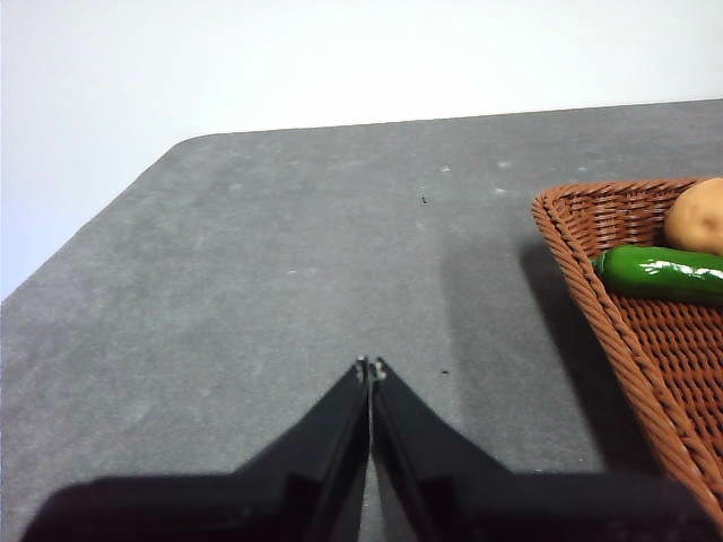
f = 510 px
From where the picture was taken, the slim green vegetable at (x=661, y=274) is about 31.2 cm away.
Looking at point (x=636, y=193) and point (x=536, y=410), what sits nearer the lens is point (x=536, y=410).
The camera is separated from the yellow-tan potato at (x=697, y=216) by 31.4 cm.
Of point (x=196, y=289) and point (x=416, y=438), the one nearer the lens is point (x=416, y=438).
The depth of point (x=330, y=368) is 31.3 cm.
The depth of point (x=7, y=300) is 40.5 cm.
